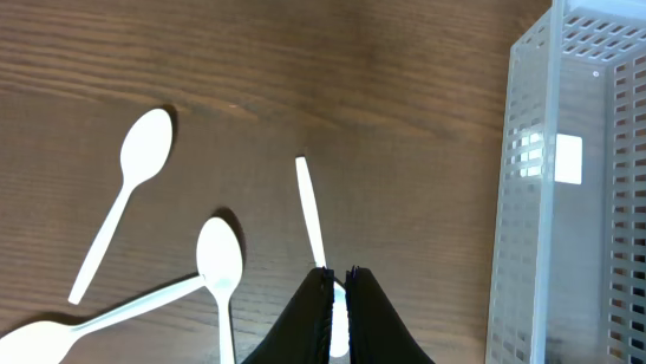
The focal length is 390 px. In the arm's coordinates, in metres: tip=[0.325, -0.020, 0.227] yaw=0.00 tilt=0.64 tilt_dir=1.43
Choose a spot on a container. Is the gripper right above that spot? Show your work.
Container: pixel (601, 294)
Going straight down, the gripper lands at: (303, 240)
Gap right in the image ≈ 0.265 m
Gap up in the image ≈ -0.047 m
Image right, in the arm's axes = (cos(yaw), sin(yaw)) = (cos(0.00), sin(0.00)) = (1.000, 0.000)
Image up, in the arm's axes = (-sin(yaw), cos(yaw)) = (0.000, 1.000)
Move = gap right × image right + gap up × image up = 0.265 × (1.000, 0.000) + (-0.047) × (0.000, 1.000) = (0.265, -0.047) m
New position = tip + move = (0.325, -0.020) + (0.265, -0.047) = (0.590, -0.067) m
Length of the move = √(0.265² + (-0.047)²) = 0.269 m
Lined up (within 0.02 m)? 0.269 ≥ 0.02, so no
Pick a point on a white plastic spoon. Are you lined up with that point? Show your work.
White plastic spoon: pixel (221, 265)
Going straight down, the gripper lands at: (303, 240)
Gap right in the image ≈ -0.067 m
Gap up in the image ≈ -0.020 m
Image right, in the arm's axes = (cos(yaw), sin(yaw)) = (cos(0.00), sin(0.00)) = (1.000, 0.000)
Image up, in the arm's axes = (-sin(yaw), cos(yaw)) = (0.000, 1.000)
Move = gap right × image right + gap up × image up = -0.067 × (1.000, 0.000) + (-0.020) × (0.000, 1.000) = (-0.067, -0.020) m
New position = tip + move = (0.325, -0.020) + (-0.067, -0.020) = (0.258, -0.040) m
Length of the move = √((-0.067)² + (-0.020)²) = 0.070 m
Lined up (within 0.02 m)? 0.070 ≥ 0.02, so no
